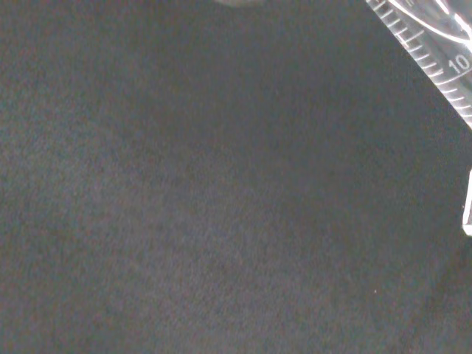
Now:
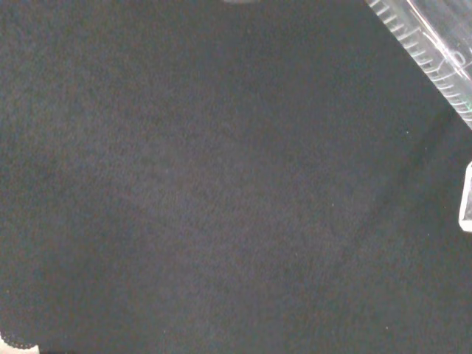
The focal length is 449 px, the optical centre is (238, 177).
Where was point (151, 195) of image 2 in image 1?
[165, 266]
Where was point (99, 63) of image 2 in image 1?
[124, 123]
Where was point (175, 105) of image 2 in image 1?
[196, 167]
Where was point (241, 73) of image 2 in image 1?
[268, 135]
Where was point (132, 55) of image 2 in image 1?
[157, 116]
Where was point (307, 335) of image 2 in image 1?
out of view
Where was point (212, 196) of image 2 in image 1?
[232, 271]
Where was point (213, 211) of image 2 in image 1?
[233, 289]
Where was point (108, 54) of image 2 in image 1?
[133, 115]
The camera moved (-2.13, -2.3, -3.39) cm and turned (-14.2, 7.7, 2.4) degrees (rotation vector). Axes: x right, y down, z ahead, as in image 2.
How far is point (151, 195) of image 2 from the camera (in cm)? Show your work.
In image 1: (165, 266)
Lens distortion: small
Without the rotation = (165, 266) rotated by (14.2, -7.7, -2.4) degrees = (105, 159)
Shift in x = 105 - 151 = -46 px
Pixels from centre = 105 - 238 = -133 px
Depth = (focal length * move right - pixels from centre * move ahead) / shift = (449 * (-2.13) - (-133) * (-3.39)) / (-46) = (-956.37 - 450.87) / (-46) = -1407.24 / (-46) = 30.6 cm
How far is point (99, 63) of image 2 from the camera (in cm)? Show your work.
In image 1: (124, 123)
Lens distortion: small
Without the rotation = (124, 123) rotated by (14.2, -7.7, -2.4) degrees = (42, 5)
Shift in y = 5 - 63 = -58 px
Pixels from centre = 5 - 177 = -172 px
Depth = (focal length * move down - pixels from centre * move ahead) / shift = (449 * (-2.3) - (-172) * (-3.39)) / (-58) = (-1032.7 - 583.08) / (-58) = -1615.78 / (-58) = 27.9 cm
